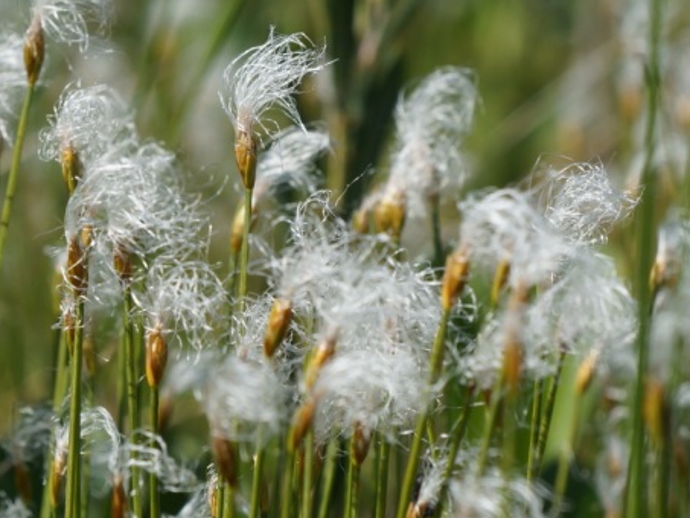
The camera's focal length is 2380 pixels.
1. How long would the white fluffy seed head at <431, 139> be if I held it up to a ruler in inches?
0.7
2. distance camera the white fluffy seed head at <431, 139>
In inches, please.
12.1
